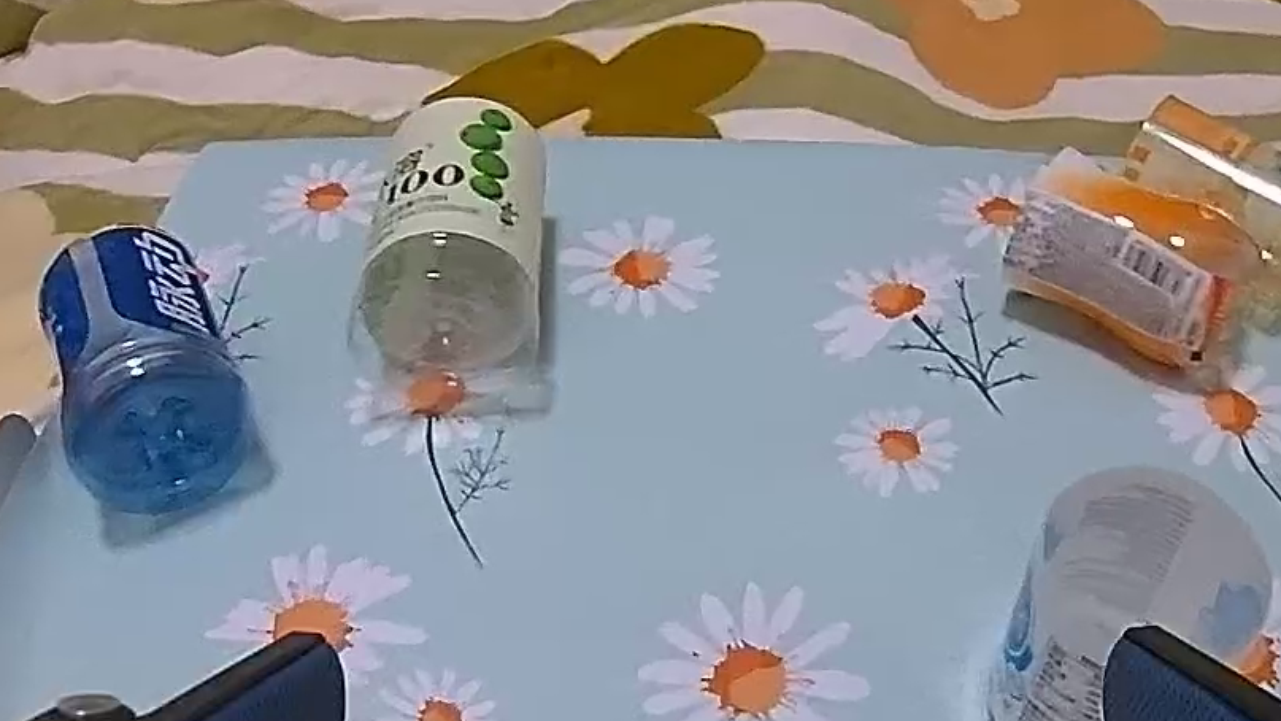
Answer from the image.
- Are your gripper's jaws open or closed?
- The gripper's jaws are open, with a wide gap between them.
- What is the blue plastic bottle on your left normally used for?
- It is normally used for holding a drink.
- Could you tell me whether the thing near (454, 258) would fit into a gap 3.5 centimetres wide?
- no
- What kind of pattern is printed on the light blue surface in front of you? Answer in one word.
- Daisies
